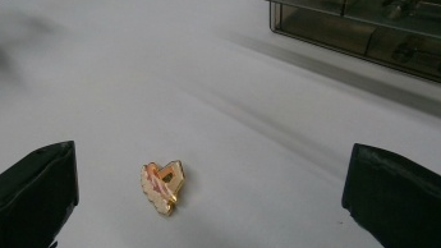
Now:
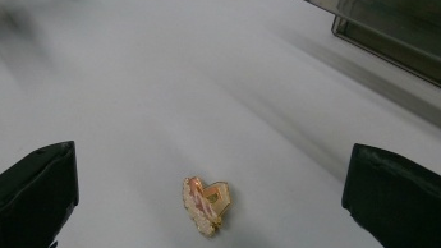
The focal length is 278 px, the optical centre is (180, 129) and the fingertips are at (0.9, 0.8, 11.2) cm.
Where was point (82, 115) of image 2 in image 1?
[49, 127]
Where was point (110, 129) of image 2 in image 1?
[74, 135]
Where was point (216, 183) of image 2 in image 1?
[170, 163]
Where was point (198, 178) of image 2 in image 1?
[155, 163]
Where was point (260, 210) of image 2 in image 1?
[216, 185]
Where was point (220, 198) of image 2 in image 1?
[174, 176]
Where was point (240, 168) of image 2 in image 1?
[196, 150]
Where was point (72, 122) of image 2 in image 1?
[38, 134]
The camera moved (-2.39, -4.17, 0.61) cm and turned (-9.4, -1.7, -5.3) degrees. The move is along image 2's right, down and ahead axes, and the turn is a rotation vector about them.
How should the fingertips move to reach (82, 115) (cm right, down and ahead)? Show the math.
In image 1: (49, 127)
Lens distortion: small
Corrected for the turn = (49, 127) rotated by (9.4, 1.7, 5.3) degrees = (60, 69)
Parallax in y = 69 - 115 = -46 px
Pixels from centre = 69 - 129 = -60 px
Depth = (focal length * move down - pixels from centre * move ahead) / parallax = (278 * (-4.17) - (-60) * 0.61) / (-46) = (-1159.26 - (-36.6)) / (-46) = -1122.66 / (-46) = 24.4 cm
Right of the camera = (x - centre x) * depth / focal length = (82 - 180) * 24.4 / 278 = -8.6 cm
Down from the camera = (y - centre y) * depth / focal length = (115 - 129) * 24.4 / 278 = -1.2 cm
From the fingertips = (right, down, depth) - fingertips = (-8.6, -1.2, 24.4) - (0.9, 0.8, 11.2) = (-9.5, -2.0, 13.2) cm
Between the fingers? no
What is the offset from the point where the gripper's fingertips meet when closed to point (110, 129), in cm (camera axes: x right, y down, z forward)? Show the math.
In image 1: (74, 135)
Lens distortion: small
Corrected for the turn = (74, 135) rotated by (9.4, 1.7, 5.3) degrees = (84, 80)
Parallax in y = 80 - 129 = -49 px
Pixels from centre = 80 - 129 = -49 px
Depth = (focal length * move down - pixels from centre * move ahead) / parallax = (278 * (-4.17) - (-49) * 0.61) / (-49) = (-1159.26 - (-29.89)) / (-49) = -1129.37 / (-49) = 23.0 cm
Right of the camera = (x - centre x) * depth / focal length = (110 - 180) * 23.0 / 278 = -5.8 cm
Down from the camera = (y - centre y) * depth / focal length = (129 - 129) * 23.0 / 278 = 0.0 cm
From the fingertips = (right, down, depth) - fingertips = (-5.8, 0.0, 23.0) - (0.9, 0.8, 11.2) = (-6.7, -0.8, 11.8) cm
Between the fingers? no
